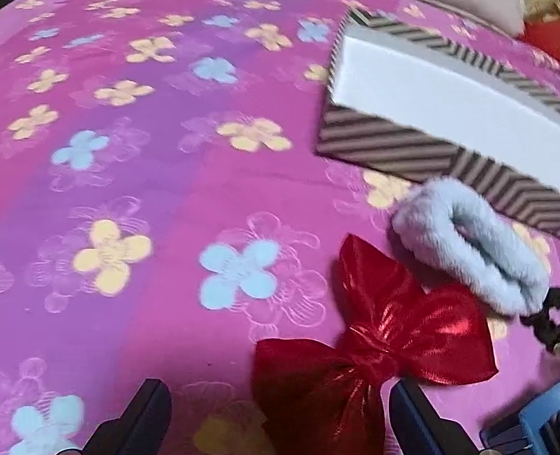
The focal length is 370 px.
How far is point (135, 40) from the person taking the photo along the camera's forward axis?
316mm

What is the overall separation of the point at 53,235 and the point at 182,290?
78 mm

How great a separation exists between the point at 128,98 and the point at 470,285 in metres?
0.25

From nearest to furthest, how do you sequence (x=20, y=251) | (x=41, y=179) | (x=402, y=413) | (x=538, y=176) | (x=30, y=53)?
(x=402, y=413)
(x=20, y=251)
(x=41, y=179)
(x=538, y=176)
(x=30, y=53)

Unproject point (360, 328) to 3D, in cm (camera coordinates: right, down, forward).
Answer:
(3.1, 3.8, 13.5)

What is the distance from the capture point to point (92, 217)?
17.5 centimetres

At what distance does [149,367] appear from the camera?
0.13 metres

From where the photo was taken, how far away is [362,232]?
190mm

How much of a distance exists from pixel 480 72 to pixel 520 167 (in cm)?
14.9

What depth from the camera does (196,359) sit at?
0.14m

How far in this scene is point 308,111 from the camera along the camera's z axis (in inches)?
10.08

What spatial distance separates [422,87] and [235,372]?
30.0cm

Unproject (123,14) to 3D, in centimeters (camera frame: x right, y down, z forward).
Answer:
(-18.5, -26.8, 37.0)

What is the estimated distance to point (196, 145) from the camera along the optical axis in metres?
0.22

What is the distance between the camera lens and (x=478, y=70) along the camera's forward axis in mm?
346

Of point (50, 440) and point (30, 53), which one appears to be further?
point (30, 53)

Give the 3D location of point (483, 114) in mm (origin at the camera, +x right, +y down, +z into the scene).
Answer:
(191, -115, 306)

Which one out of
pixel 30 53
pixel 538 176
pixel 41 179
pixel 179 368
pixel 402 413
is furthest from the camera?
pixel 30 53

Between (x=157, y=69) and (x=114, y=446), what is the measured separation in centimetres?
28.3

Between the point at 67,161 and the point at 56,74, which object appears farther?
the point at 56,74

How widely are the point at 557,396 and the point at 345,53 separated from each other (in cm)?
32.4

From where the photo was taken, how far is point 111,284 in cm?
15.3
